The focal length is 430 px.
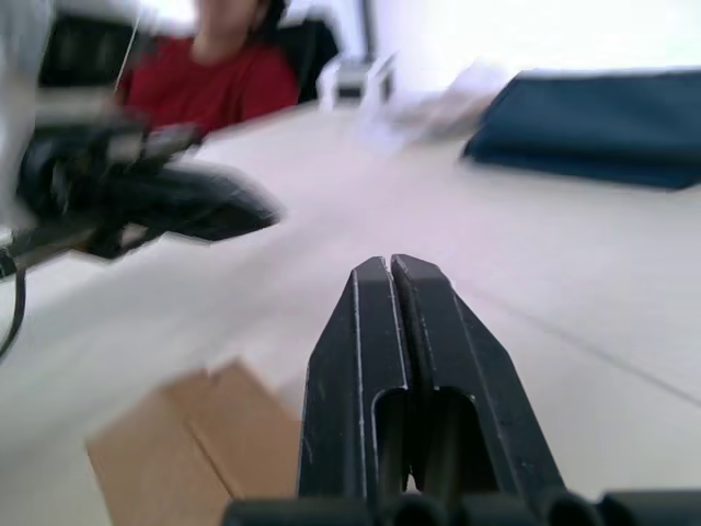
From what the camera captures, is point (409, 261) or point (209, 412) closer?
point (409, 261)

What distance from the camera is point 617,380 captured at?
226mm

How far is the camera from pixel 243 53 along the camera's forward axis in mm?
937

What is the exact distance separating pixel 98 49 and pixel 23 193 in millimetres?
80

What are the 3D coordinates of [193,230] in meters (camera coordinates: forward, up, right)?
(0.182, 0.013, -0.066)

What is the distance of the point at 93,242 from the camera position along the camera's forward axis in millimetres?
192

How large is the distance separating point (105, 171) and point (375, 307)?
0.166 metres

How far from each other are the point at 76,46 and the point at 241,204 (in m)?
0.113

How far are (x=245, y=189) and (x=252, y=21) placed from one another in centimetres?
89.8

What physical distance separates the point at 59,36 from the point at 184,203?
10.1 centimetres

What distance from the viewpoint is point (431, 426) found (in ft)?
0.201

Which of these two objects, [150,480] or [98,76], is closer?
[150,480]

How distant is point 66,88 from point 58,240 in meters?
0.082

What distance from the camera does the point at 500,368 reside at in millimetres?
65

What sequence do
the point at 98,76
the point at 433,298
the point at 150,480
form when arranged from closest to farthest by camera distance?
the point at 433,298, the point at 150,480, the point at 98,76

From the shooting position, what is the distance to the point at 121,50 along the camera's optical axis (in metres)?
0.208

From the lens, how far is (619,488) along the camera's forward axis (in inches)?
7.14

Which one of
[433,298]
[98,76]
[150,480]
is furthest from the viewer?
[98,76]

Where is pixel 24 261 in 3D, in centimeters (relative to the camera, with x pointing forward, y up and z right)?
(16.4, 0.0, -12.5)

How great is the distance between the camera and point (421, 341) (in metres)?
0.065

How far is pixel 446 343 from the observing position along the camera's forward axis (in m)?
0.065

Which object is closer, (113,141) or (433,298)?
(433,298)

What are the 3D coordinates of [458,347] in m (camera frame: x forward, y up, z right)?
(0.064, -0.013, 0.016)
